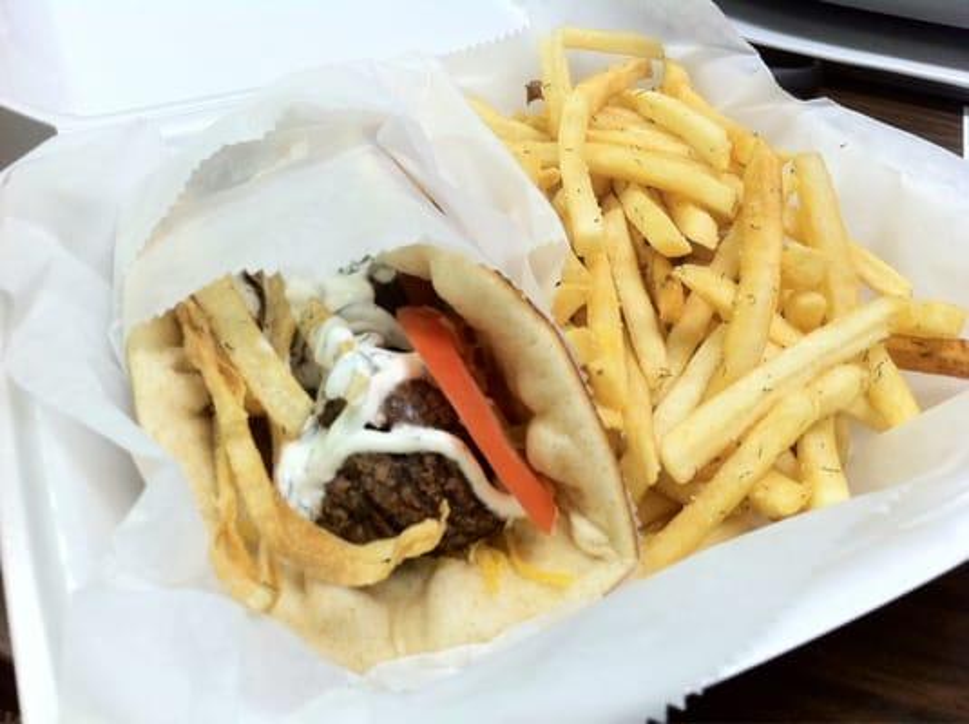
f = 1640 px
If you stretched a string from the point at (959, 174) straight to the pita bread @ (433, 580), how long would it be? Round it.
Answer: Roughly 21cm.
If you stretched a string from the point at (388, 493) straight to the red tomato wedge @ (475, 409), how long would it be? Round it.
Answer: Roughly 3cm.
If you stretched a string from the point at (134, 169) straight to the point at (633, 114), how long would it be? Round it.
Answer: Roughly 15cm.
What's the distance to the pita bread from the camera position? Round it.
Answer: Roughly 40cm.
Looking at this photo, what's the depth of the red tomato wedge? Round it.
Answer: Roughly 39cm.
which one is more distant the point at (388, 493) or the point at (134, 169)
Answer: The point at (134, 169).
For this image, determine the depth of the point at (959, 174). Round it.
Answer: Roughly 49cm.
